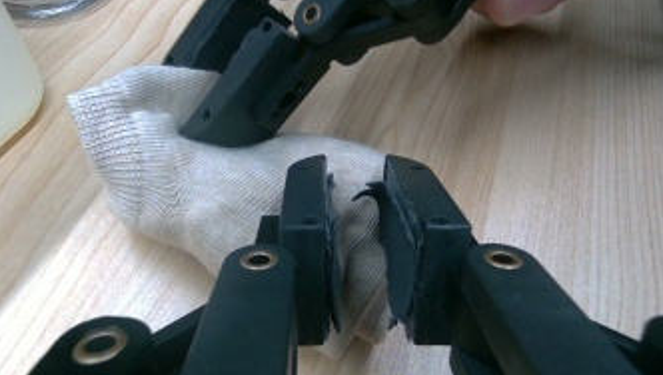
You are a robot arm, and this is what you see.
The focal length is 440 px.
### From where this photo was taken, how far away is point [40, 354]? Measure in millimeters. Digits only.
108

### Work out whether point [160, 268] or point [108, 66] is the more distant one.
point [108, 66]

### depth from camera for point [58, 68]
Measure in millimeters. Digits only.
176

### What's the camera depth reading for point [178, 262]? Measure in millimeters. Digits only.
126

